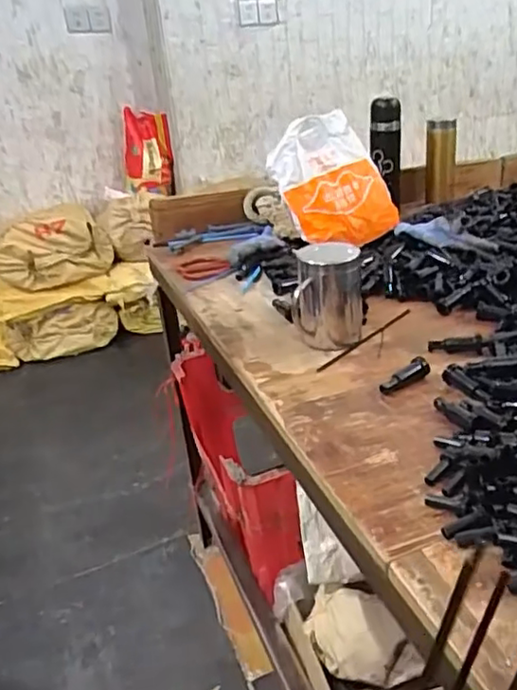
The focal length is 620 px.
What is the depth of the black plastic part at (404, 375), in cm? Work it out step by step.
Edge pixels: (382, 394), (427, 361)
Physical size ≈ 6.4 cm
Size in the image = √((427 - 382)² + (394 - 361)²) = 56 px
Distance = focal length · physical size / size in the image = 620 · 6.4 / 56 = 70.9 cm
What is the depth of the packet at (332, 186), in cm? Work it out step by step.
Edge pixels: (296, 118), (361, 245)
Physical size ≈ 25.2 cm
Size in the image = √((361 - 296)² + (245 - 118)²) = 143 px
Distance = focal length · physical size / size in the image = 620 · 25.2 / 143 = 109.3 cm
